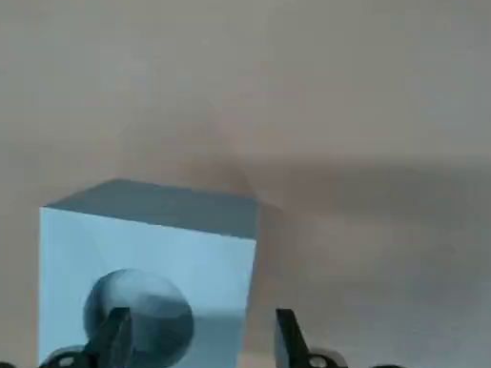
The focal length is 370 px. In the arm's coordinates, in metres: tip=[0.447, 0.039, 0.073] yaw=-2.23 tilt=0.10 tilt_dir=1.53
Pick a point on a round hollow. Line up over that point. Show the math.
Round hollow: pixel (161, 313)
Spot straight below the gripper: (204, 323)
Error right in the picture: about -0.020 m
Error up in the picture: about 0.000 m
Picture right, in the arm's axes = (cos(yaw), sin(yaw)) = (cos(-2.23), sin(-2.23)) = (-0.612, -0.790)
Picture up, in the arm's axes = (-sin(yaw), cos(yaw)) = (0.790, -0.612)
Move = error right * picture right + error up * picture up = -0.020 * (-0.612, -0.790) + 0.000 * (0.790, -0.612) = (0.012, 0.016) m
Goal = tip + move = (0.447, 0.039) + (0.012, 0.016) = (0.459, 0.055) m
Distance to move = sqrt(0.012^2 + 0.016^2) = 0.02000 m
Lined up before the move (within 0.02 m)? 0.02000 >= 0.02, so no
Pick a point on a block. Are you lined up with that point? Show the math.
Block: pixel (166, 253)
Spot straight below the gripper: (204, 323)
Error right in the picture: about -0.015 m
Error up in the picture: about 0.032 m
Picture right, in the arm's axes = (cos(yaw), sin(yaw)) = (cos(-2.23), sin(-2.23)) = (-0.612, -0.790)
Picture up, in the arm's axes = (-sin(yaw), cos(yaw)) = (0.790, -0.612)
Move = error right * picture right + error up * picture up = -0.015 * (-0.612, -0.790) + 0.032 * (0.790, -0.612) = (0.034, -0.008) m
Goal = tip + move = (0.447, 0.039) + (0.034, -0.008) = (0.481, 0.031) m
Distance to move = sqrt(0.034^2 + (-0.008)^2) = 0.035 m
Lined up (within 0.02 m)? 0.035 >= 0.02, so no
